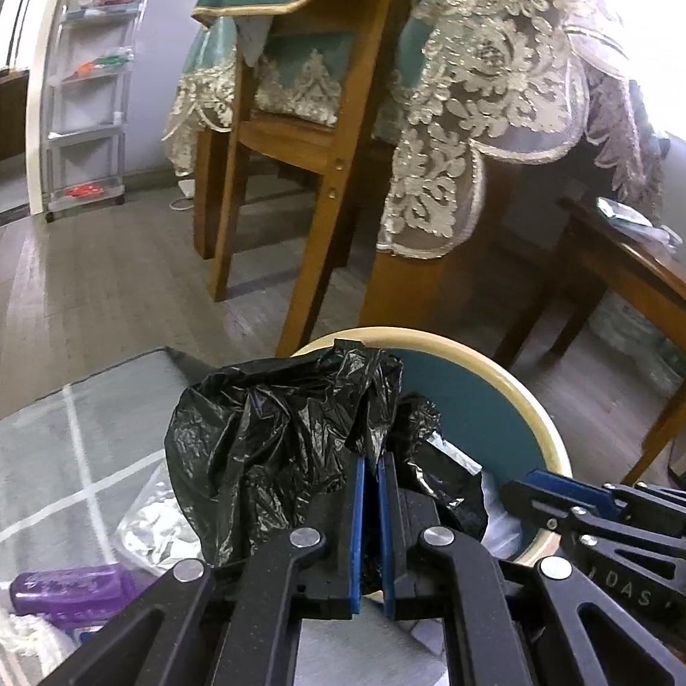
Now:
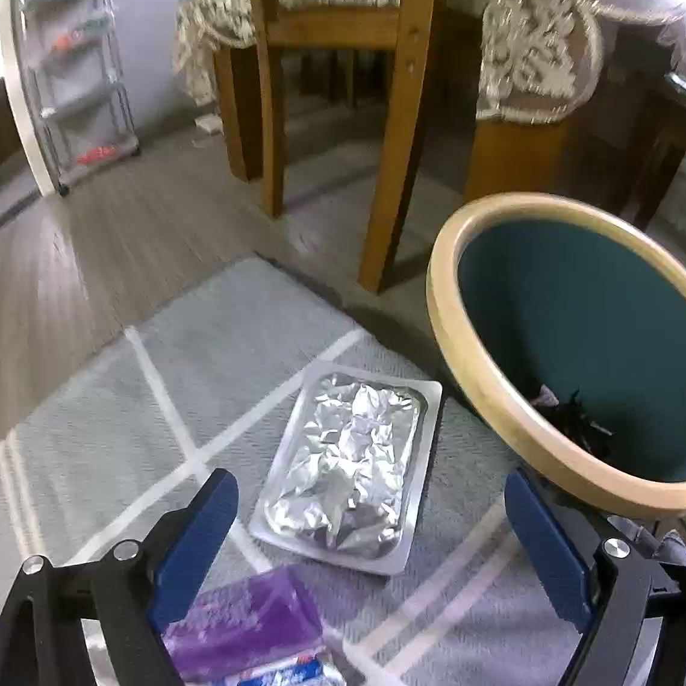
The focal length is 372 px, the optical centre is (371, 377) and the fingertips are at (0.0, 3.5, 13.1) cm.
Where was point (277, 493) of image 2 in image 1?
[130, 522]
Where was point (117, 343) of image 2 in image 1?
[57, 395]
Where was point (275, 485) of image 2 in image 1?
[130, 517]
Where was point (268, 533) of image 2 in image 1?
[120, 546]
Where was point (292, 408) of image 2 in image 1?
[154, 471]
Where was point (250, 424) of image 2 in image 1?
[127, 475]
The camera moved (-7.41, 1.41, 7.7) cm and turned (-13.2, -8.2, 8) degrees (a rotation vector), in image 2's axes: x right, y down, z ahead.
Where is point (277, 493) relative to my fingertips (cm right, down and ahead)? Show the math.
Same point in image 1: (130, 522)
Lens distortion: too large to triangulate
Estimated depth ~ 15.7 cm
Right of the camera ~ -4.2 cm
Down from the camera ~ 5.2 cm
From the fingertips = (right, down, depth) - fingertips = (-4.2, 5.2, 15.7) - (0.0, 3.5, 13.1) = (-4.2, 1.7, 2.6) cm
Between the fingers? no
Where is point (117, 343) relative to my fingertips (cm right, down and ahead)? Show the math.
Same point in image 1: (57, 395)
Lens distortion: too large to triangulate
Estimated depth ~ 19.8 cm
Right of the camera ~ -16.3 cm
Down from the camera ~ -2.2 cm
From the fingertips = (right, down, depth) - fingertips = (-16.3, -2.2, 19.8) - (0.0, 3.5, 13.1) = (-16.3, -5.7, 6.7) cm
Between the fingers? no
